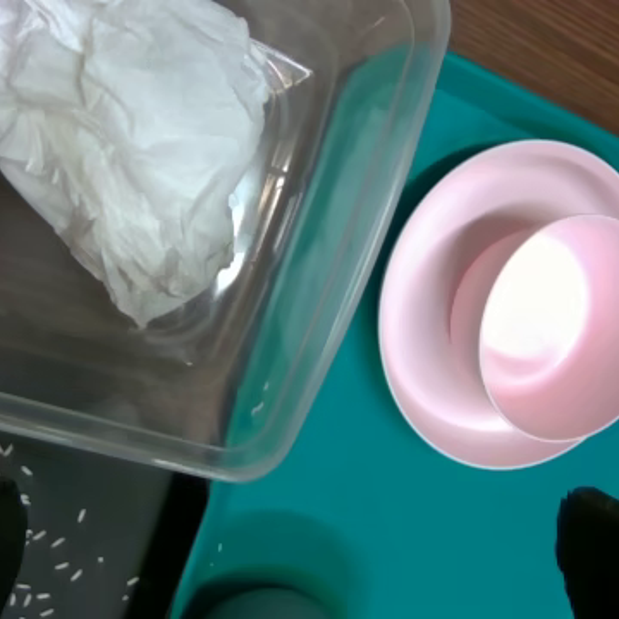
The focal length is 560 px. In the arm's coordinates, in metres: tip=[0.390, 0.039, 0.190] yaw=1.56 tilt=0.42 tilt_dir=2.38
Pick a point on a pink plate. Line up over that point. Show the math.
Pink plate: at (535, 181)
Going straight down, the gripper lands at: (180, 321)
Error right in the picture ≈ 0.199 m
Error up in the picture ≈ 0.073 m
Picture right, in the arm's axes = (cos(yaw), sin(yaw)) = (cos(1.56), sin(1.56)) = (0.011, 1.000)
Picture up, in the arm's axes = (-sin(yaw), cos(yaw)) = (-1.000, 0.011)
Move = error right × picture right + error up × picture up = 0.199 × (0.011, 1.000) + 0.073 × (-1.000, 0.011) = (-0.071, 0.200) m
Target = tip + move = (0.390, 0.039) + (-0.071, 0.200) = (0.319, 0.239) m
Length of the move = √((-0.071)² + 0.200²) = 0.212 m
Lined up to begin with (within 0.02 m)? 0.212 ≥ 0.02, so no
